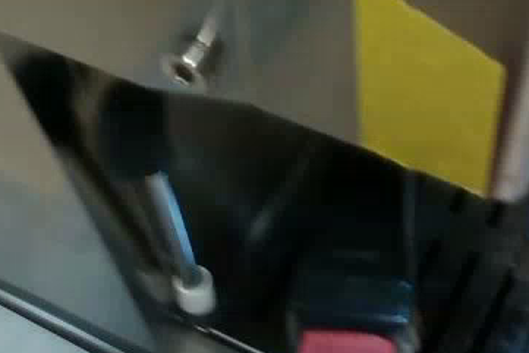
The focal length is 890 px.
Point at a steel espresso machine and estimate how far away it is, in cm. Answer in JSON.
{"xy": [185, 123], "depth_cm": 26.4}
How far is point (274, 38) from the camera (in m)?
0.16
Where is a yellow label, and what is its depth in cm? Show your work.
Pixel: (433, 90)
Edge pixels: (359, 80), (501, 102)
Span in the image = √((501 − 359)² + (102 − 80)²) = 144 px
Actual span ≈ 2.5 cm
Distance = focal length × actual span ÷ span in the image = 890 × 2.5 ÷ 144 = 15.5 cm
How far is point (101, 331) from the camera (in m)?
0.34
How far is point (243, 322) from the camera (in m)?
0.34
